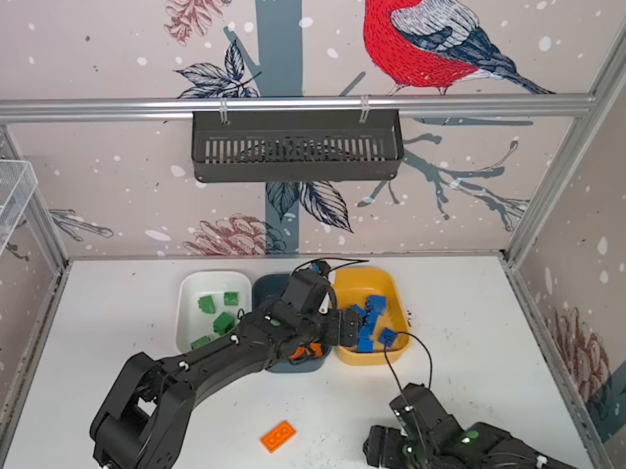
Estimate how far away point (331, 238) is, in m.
1.24
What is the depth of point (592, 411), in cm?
98.8
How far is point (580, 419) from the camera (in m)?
1.00
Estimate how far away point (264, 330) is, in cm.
68.6
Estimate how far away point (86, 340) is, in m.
1.07
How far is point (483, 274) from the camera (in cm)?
119.7
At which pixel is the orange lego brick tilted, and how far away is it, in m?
(282, 433), 0.920 m
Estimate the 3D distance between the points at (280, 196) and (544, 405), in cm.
72.9
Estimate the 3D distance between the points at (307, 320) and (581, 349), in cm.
65.0
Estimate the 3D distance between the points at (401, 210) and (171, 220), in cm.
57.5
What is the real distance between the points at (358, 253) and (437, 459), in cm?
71.0
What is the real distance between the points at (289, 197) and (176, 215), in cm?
28.3
